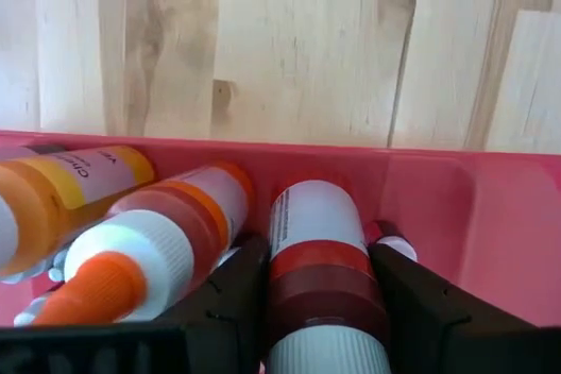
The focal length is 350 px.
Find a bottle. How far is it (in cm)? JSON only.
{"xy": [22, 202], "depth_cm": 9.7}
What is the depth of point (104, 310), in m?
0.072
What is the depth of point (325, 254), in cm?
8.7
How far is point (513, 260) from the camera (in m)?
0.170
